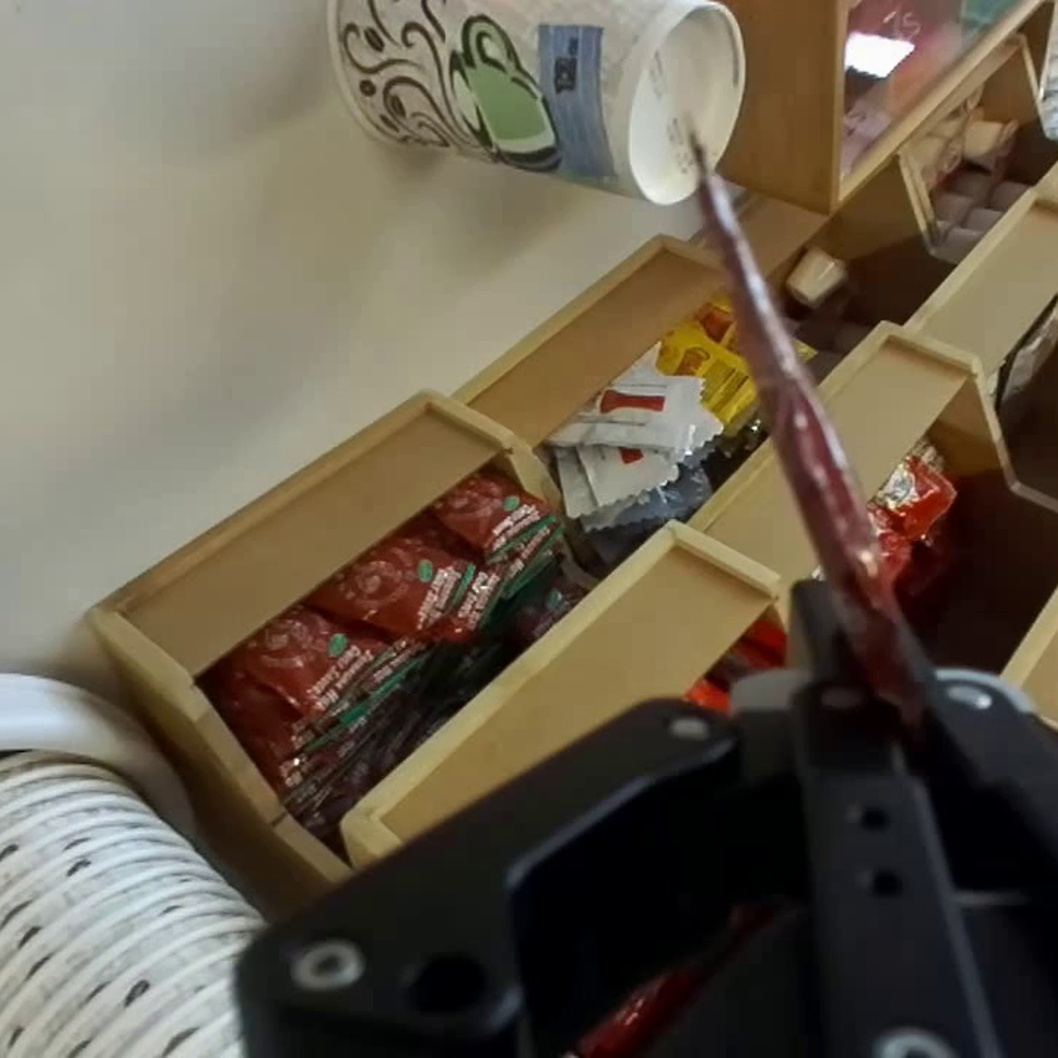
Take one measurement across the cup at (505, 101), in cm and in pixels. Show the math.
True size: about 13.2 cm
Edge pixels: (346, 101), (739, 101)
Size in the image = 739 - 346 = 393 px
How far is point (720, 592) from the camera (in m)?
0.392
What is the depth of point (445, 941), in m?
0.088
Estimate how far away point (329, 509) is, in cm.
41.4
